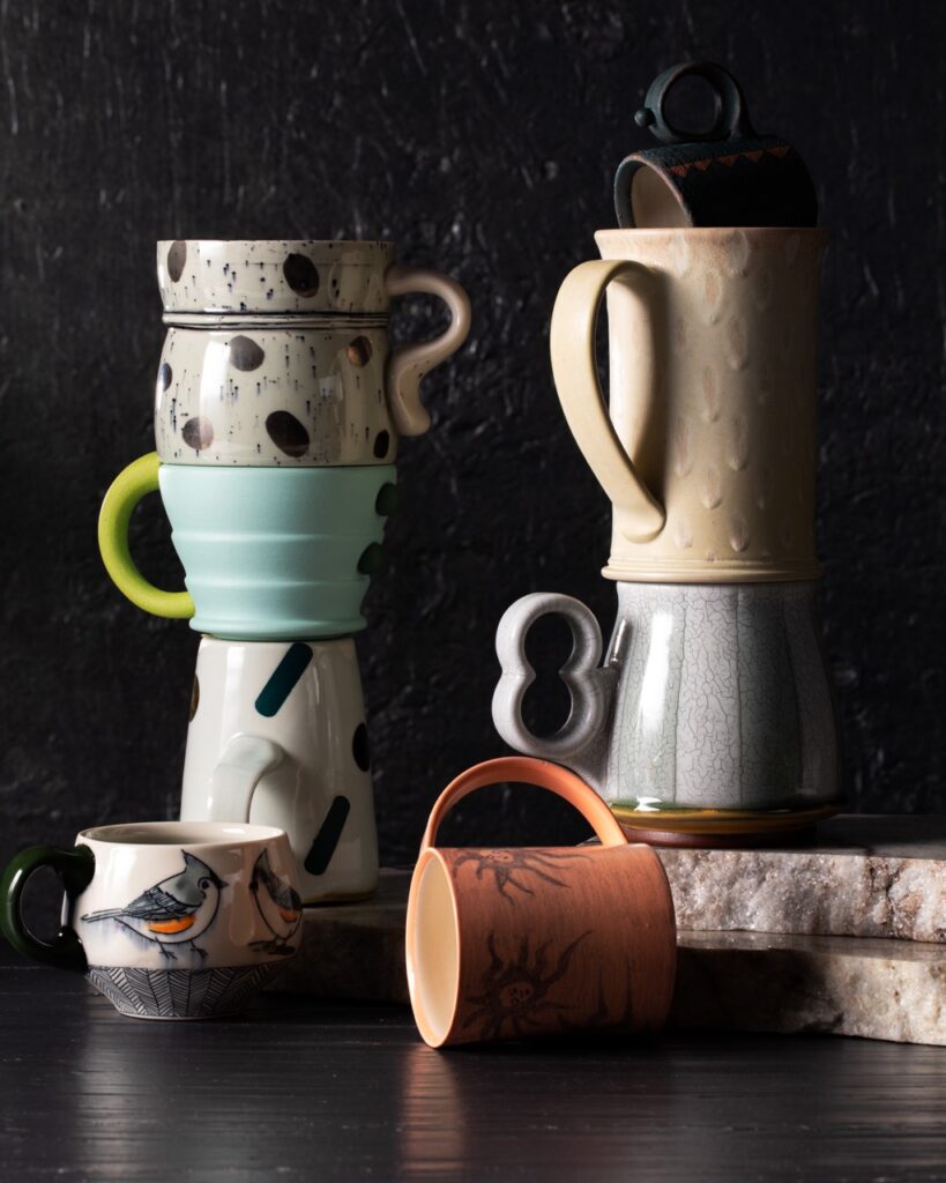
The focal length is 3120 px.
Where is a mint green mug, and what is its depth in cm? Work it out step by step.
Location: (257, 544)
Opposite edges: (98, 537), (380, 551)
Apparent size = √((380 − 98)² + (551 − 537)²) = 282 px
Physical size ≈ 11.9 cm
Distance from the camera = focal length × physical size / apparent size = 3120 × 11.9 / 282 = 131.7 cm
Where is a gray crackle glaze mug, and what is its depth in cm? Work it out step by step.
Location: (685, 697)
Opposite edges: (503, 676), (834, 716)
Apparent size = √((834 − 503)² + (716 − 676)²) = 333 px
Physical size ≈ 13.9 cm
Distance from the camera = focal length × physical size / apparent size = 3120 × 13.9 / 333 = 130.2 cm
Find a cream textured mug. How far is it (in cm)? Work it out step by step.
Location: (700, 399)
Opposite edges: (683, 229), (717, 580)
Apparent size = √((717 − 683)² + (580 − 229)²) = 353 px
Physical size ≈ 14.6 cm
Distance from the camera = focal length × physical size / apparent size = 3120 × 14.6 / 353 = 129.0 cm
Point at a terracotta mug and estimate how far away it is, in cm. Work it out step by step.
Location: (538, 927)
Opposite edges: (408, 922), (676, 931)
Apparent size = √((676 − 408)² + (931 − 922)²) = 268 px
Physical size ≈ 10.3 cm
Distance from the camera = focal length × physical size / apparent size = 3120 × 10.3 / 268 = 119.9 cm
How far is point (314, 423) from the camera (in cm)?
130.4
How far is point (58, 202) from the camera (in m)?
1.596
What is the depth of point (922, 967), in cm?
121.5
